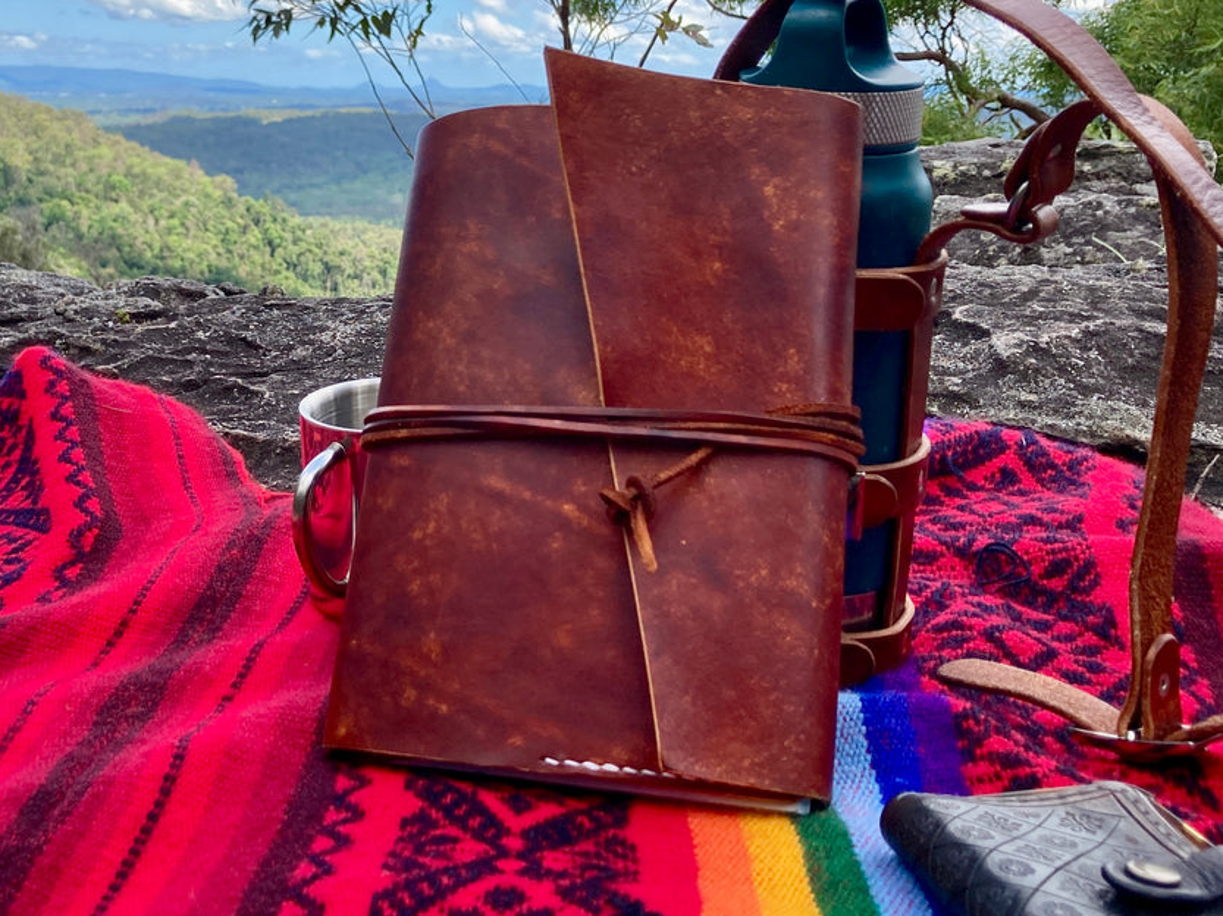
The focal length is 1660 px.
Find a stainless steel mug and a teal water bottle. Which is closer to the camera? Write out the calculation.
Stainless steel mug: pixel (329, 483), depth ≈ 74.6 cm
Teal water bottle: pixel (886, 206), depth ≈ 54.3 cm
Depths: 54.3 < 74.6
Answer: teal water bottle
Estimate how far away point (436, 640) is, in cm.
50.6
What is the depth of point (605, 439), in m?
0.51
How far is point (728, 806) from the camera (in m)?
0.49
